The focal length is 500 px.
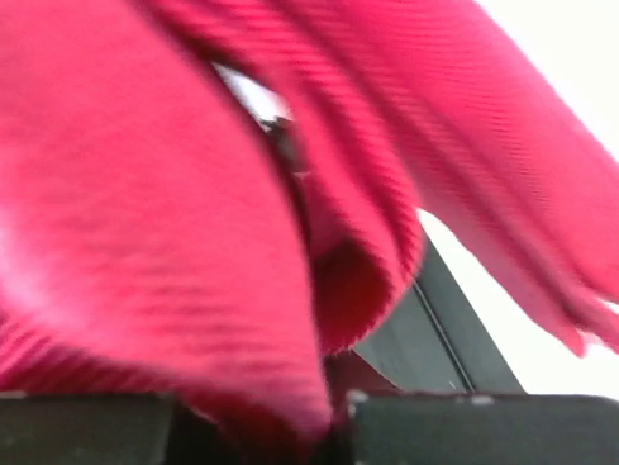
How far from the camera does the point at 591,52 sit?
504 mm

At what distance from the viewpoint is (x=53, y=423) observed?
33 millimetres

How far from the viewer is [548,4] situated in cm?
57.8

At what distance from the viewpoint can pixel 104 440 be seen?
3.4cm

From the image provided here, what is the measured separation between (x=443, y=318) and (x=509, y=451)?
446 mm

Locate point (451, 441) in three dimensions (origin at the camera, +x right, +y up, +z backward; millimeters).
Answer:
(9, -14, -33)

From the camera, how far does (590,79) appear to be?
0.490 m

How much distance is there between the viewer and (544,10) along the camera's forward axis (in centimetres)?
57.7

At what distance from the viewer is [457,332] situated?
0.445m

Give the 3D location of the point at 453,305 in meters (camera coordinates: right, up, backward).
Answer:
(0.132, -0.067, -0.460)

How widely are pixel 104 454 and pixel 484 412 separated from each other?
0.087 feet

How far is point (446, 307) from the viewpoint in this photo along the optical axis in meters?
0.464

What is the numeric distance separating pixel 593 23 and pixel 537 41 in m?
0.055

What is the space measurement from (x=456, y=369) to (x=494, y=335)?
43 millimetres

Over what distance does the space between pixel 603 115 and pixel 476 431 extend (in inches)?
20.24

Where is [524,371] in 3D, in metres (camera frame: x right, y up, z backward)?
(0.167, -0.108, -0.390)

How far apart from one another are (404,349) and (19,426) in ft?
1.486

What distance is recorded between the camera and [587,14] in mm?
534
